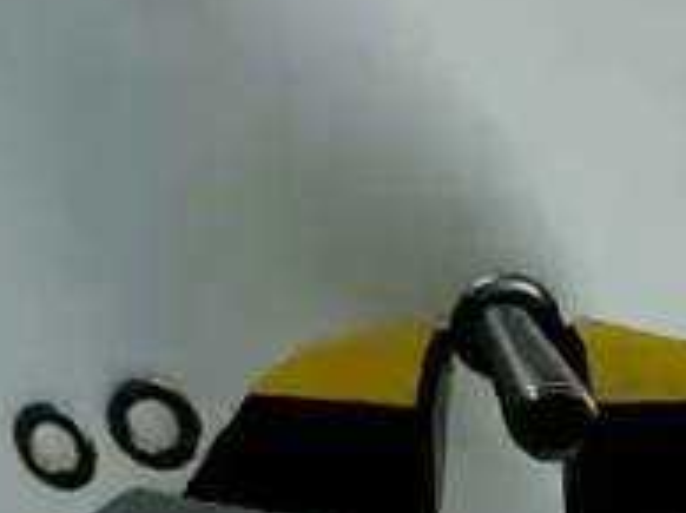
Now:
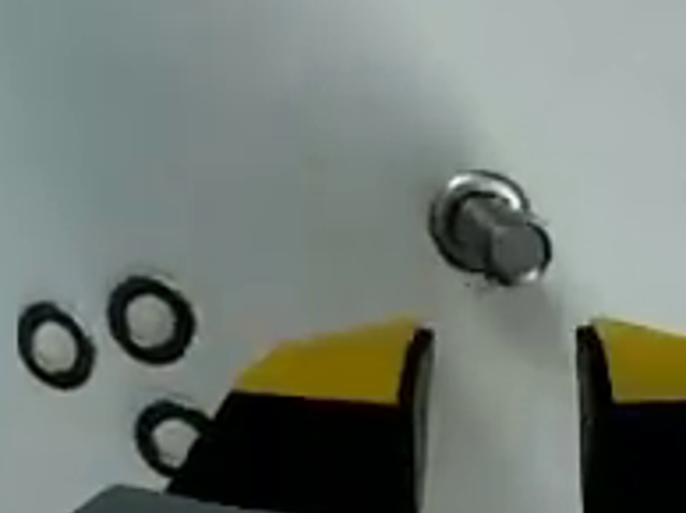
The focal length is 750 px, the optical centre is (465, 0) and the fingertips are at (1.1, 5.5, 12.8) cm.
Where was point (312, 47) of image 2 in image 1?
[316, 104]
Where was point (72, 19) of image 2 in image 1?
[55, 96]
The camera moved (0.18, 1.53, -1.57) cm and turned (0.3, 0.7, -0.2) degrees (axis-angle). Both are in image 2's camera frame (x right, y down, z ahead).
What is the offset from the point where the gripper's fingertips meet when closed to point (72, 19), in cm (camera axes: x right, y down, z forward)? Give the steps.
Match in image 1: (55, 96)
Lens distortion: too large to triangulate
Depth ≈ 14.8 cm
Right of the camera ≈ -8.6 cm
Down from the camera ≈ 0.4 cm
Offset = (right, down, depth) − fingertips = (-8.6, 0.4, 14.8) − (1.1, 5.5, 12.8) = (-9.7, -5.1, 2.0) cm
Would the fingertips close on that exact spot? no
